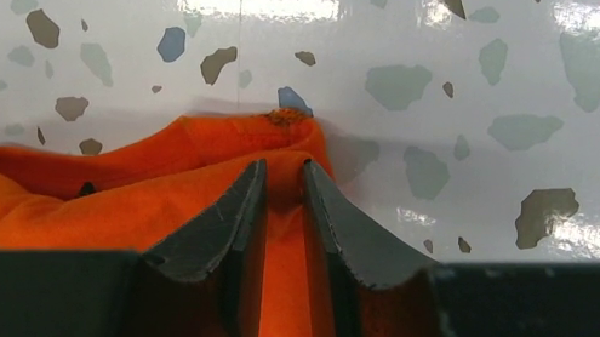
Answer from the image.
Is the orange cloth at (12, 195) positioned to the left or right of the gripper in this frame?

For the orange cloth, it's left.

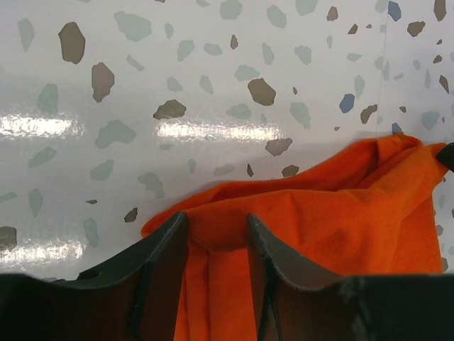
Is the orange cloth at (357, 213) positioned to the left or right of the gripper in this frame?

For the orange cloth, it's right.

